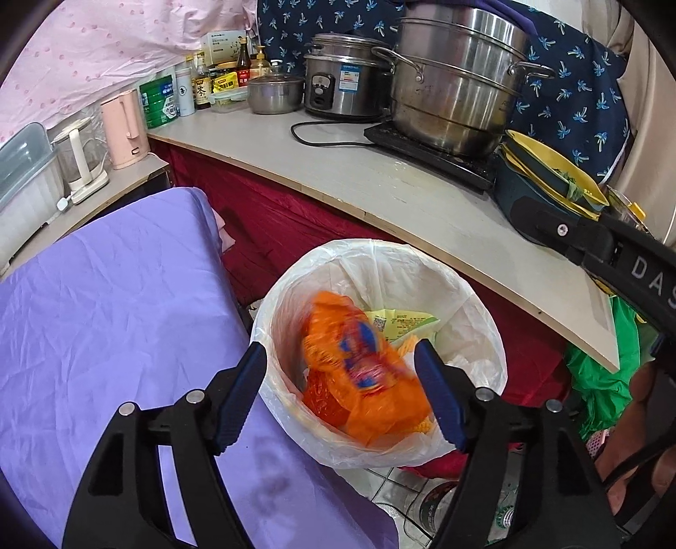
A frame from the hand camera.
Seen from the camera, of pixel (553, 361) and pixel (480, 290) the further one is pixel (553, 361).
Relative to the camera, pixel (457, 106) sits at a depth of 13.9 inches.
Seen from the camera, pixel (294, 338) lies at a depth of 11.5 inches.
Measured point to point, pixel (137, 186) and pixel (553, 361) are 41.2 inches apart.
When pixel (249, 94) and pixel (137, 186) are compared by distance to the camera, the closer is pixel (137, 186).
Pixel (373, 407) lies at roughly 7.1 inches from the camera.
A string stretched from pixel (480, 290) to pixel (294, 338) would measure 9.7 inches.
